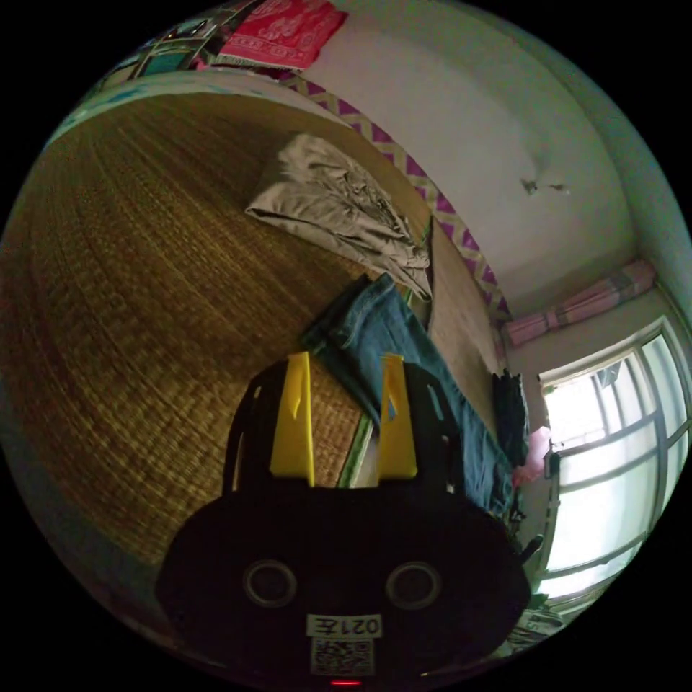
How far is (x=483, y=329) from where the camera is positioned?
1.046 m

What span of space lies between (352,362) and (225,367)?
0.130 meters

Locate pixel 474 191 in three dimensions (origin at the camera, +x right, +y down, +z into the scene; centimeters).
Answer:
(100.0, -129.3, 114.3)

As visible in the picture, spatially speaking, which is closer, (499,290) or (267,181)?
(267,181)

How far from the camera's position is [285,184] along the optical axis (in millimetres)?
205

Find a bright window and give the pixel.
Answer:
(612, 447)

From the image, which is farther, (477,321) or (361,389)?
(477,321)

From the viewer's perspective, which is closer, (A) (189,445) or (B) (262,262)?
(A) (189,445)

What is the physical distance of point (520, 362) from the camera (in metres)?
1.537

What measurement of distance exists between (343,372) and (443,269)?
31.41 inches

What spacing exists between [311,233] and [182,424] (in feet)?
0.896

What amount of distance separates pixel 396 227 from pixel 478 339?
2.306 ft

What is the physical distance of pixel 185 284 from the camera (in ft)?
0.466

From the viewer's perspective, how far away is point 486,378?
0.764m

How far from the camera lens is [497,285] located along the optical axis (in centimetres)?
162.0

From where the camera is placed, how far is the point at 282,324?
20.2 cm

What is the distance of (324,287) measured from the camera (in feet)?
0.851

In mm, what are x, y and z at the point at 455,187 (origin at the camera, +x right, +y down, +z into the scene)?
(842, -1311, 1175)

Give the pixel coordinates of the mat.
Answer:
[144,289]
